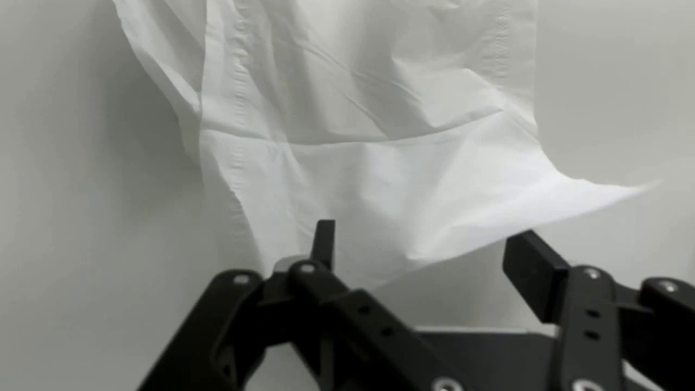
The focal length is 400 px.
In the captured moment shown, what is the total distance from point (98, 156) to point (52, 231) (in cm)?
6.8

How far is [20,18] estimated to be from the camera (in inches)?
11.52

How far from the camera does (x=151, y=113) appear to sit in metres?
0.287

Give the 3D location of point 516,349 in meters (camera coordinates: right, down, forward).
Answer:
(0.038, 0.034, 0.090)

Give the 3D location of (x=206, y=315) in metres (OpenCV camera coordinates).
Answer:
(-0.035, 0.029, 0.097)

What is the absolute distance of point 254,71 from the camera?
0.197 m

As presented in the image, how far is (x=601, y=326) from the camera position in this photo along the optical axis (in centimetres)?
8.9

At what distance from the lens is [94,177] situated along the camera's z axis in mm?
293

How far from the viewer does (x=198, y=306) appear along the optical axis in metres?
0.100

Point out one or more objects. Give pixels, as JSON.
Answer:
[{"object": "tissue", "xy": [370, 103]}]

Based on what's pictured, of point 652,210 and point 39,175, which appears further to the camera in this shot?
point 39,175

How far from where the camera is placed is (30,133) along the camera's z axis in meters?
0.296

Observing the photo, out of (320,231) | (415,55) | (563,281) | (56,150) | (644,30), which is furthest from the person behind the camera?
(56,150)

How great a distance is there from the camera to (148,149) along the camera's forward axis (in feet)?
0.946

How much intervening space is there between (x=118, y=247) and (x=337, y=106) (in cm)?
20.5

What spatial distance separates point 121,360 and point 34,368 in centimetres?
7.2

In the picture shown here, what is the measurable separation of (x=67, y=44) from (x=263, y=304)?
29.2 centimetres

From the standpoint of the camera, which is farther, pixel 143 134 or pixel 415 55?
pixel 143 134
